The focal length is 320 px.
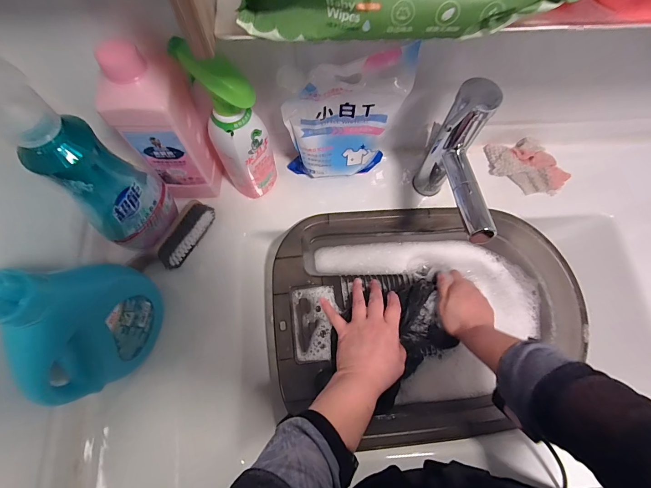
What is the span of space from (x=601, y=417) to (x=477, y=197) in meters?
0.235

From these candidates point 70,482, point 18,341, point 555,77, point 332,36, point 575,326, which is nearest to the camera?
point 332,36

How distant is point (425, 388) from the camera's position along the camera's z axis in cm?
51.9

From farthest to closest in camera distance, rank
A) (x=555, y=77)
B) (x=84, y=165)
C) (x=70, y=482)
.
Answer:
(x=555, y=77) > (x=70, y=482) > (x=84, y=165)

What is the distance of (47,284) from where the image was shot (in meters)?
0.278

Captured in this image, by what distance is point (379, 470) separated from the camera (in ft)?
1.216

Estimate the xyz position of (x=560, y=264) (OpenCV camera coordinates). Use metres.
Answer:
(0.375, 0.033, 0.517)

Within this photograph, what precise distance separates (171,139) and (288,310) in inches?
10.66

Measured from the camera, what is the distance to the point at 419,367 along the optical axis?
530 millimetres

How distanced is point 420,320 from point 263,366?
25.1 centimetres

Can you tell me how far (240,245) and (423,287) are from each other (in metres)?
0.294

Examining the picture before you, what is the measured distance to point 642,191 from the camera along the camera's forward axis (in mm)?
730

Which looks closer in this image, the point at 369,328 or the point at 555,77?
the point at 369,328

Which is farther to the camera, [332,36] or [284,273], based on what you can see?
[284,273]

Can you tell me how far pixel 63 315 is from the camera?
0.984 feet

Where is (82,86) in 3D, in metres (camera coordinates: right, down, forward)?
(-0.318, -0.206, 0.423)

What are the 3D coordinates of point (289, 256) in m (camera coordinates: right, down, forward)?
(-0.055, 0.020, 0.494)

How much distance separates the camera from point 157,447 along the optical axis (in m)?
0.422

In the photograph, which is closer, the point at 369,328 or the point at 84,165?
the point at 84,165

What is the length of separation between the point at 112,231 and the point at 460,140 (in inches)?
17.95

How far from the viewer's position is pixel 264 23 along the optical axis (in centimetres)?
21.9

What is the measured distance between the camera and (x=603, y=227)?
0.533 m

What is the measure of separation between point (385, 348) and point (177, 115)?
0.381m
